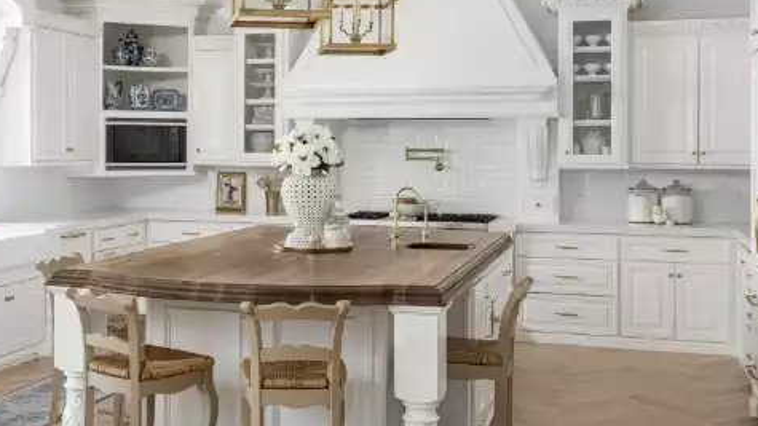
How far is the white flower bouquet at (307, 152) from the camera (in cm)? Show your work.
Endpoints: (272, 153), (342, 153)
True size ~ 31.1 cm
Apparent size = 342 - 272 = 70 px
Focal length ~ 1100 px
Distance = focal length * true size / apparent size = 1100 * 31.1 / 70 = 488.7 cm
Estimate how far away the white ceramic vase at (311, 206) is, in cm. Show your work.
Endpoints: (308, 174), (308, 248)
True size ~ 33.9 cm
Apparent size = 248 - 174 = 74 px
Distance = focal length * true size / apparent size = 1100 * 33.9 / 74 = 503.9 cm
